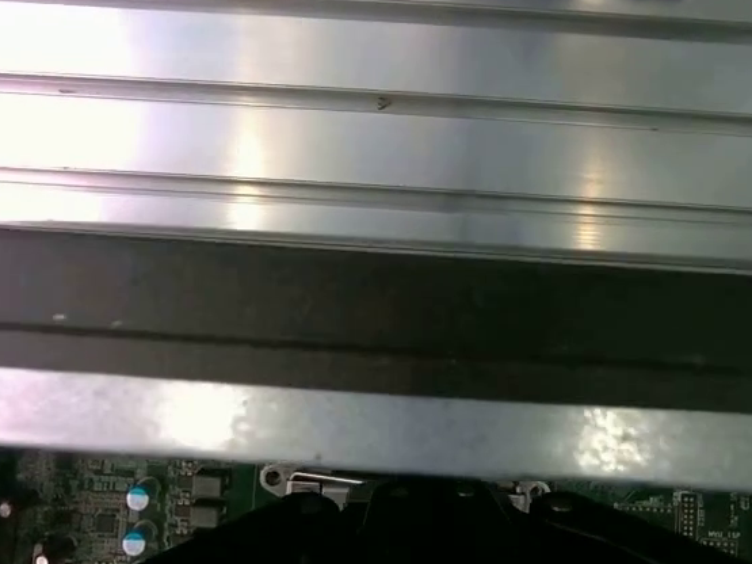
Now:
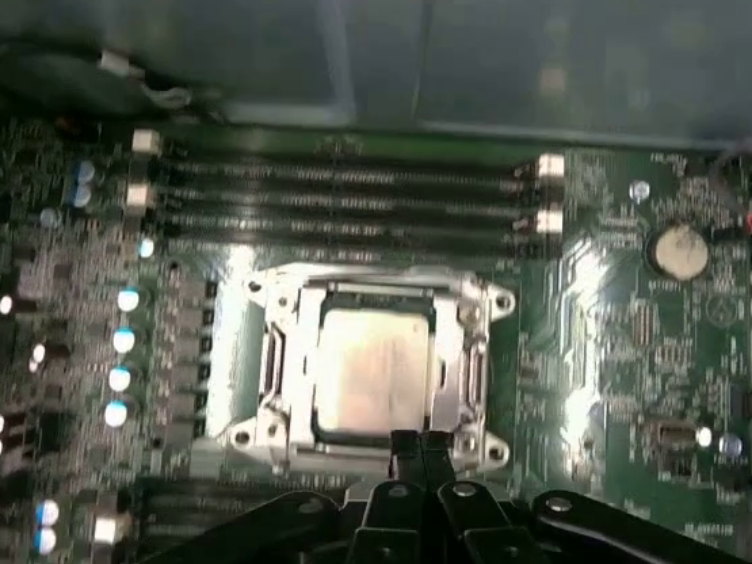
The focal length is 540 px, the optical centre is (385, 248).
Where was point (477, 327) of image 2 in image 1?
hidden
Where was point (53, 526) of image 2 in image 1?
out of view
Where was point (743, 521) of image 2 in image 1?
out of view
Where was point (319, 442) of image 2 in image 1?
out of view
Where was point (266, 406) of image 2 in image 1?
out of view
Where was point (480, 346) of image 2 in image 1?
hidden
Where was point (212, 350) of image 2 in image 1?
hidden
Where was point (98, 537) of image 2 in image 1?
out of view
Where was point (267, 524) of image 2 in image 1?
on the gripper
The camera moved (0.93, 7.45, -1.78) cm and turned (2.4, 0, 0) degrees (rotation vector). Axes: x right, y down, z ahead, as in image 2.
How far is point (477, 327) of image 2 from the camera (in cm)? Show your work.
Match in image 1: hidden, so can't triangulate
Estimated depth: about 19.8 cm
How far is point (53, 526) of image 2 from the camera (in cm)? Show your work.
Match in image 1: out of view, so can't triangulate
Estimated depth: about 18.9 cm
